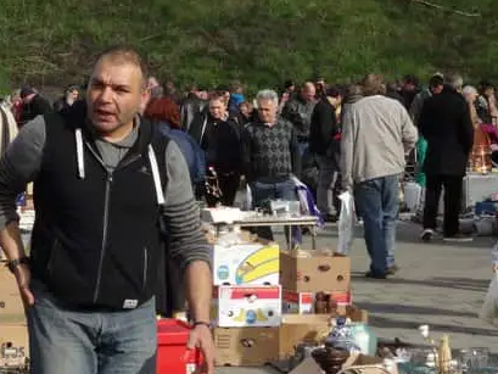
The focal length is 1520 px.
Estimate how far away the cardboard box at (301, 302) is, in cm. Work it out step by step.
Edges: (282, 300), (315, 300)
Actual size ≈ 22.7 cm
Apparent size = 315 - 282 = 33 px
Distance = focal length × actual size / apparent size = 1520 × 22.7 / 33 = 1045.6 cm
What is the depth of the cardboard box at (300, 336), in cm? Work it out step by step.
Edges: (278, 327), (329, 327)
Actual size ≈ 33.1 cm
Apparent size = 329 - 278 = 51 px
Distance = focal length × actual size / apparent size = 1520 × 33.1 / 51 = 986.5 cm
